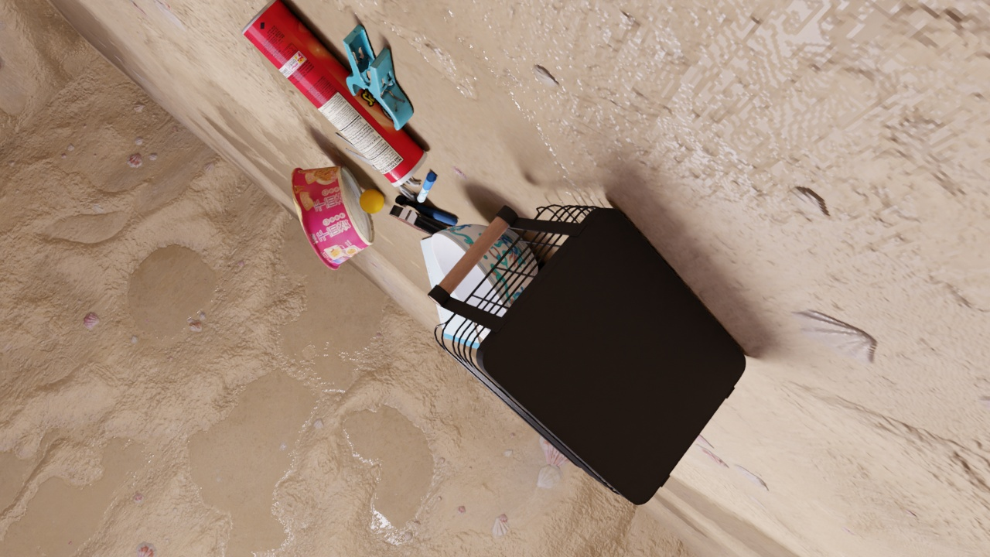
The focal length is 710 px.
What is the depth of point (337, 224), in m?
1.129
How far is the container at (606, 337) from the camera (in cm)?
62.0
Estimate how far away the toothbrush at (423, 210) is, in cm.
99.9
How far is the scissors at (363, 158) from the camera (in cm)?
96.4
